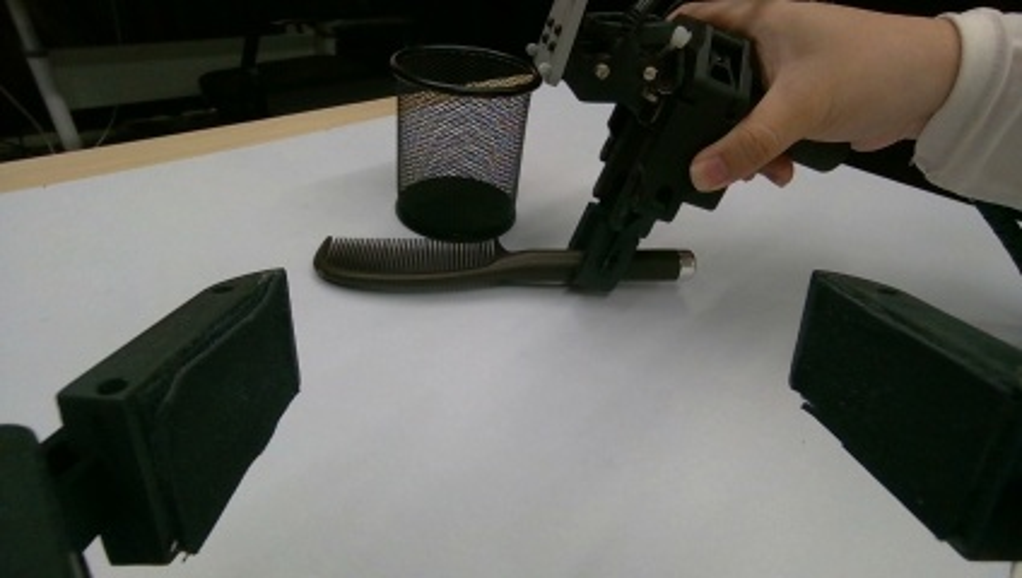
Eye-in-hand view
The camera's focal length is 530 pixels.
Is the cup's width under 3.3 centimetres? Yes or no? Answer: No.
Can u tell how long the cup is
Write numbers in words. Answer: Thirteen centimetres.
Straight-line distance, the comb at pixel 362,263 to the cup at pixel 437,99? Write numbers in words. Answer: Ten centimetres.
